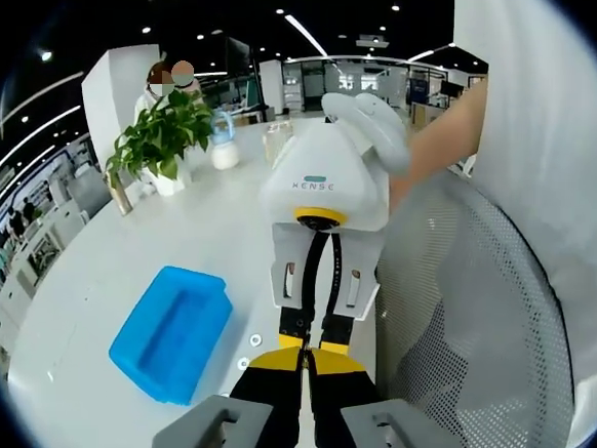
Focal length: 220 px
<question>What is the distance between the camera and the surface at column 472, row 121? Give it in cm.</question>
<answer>Estimated at 16.8 cm.</answer>
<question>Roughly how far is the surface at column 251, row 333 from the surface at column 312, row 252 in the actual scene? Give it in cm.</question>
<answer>It's about 15.6 cm.</answer>
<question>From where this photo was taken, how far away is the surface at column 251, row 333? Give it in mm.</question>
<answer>242 mm.</answer>
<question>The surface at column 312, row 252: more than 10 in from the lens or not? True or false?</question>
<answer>False</answer>
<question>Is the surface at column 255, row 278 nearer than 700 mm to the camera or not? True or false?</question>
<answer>True</answer>
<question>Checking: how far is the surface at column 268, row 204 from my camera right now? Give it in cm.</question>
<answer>The camera is 10.9 cm from the surface at column 268, row 204.</answer>
